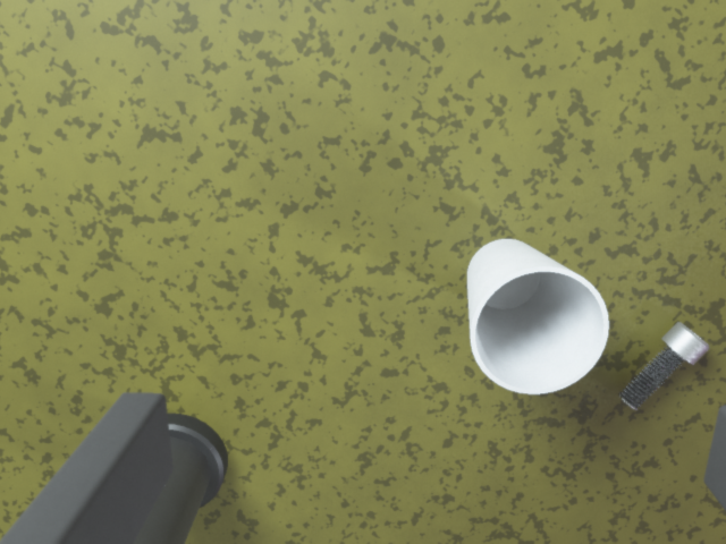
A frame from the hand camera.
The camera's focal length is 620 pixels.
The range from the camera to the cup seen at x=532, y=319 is 47.0 centimeters.
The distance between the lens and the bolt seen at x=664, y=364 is 48.9 centimeters.
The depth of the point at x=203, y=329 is 51.2 centimeters.
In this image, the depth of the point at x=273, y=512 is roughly 56.8 centimeters.
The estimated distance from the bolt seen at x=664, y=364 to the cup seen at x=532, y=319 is 12.2 centimeters.
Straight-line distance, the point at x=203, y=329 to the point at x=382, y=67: 25.2 centimeters.
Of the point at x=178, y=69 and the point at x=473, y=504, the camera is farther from the point at x=473, y=504.
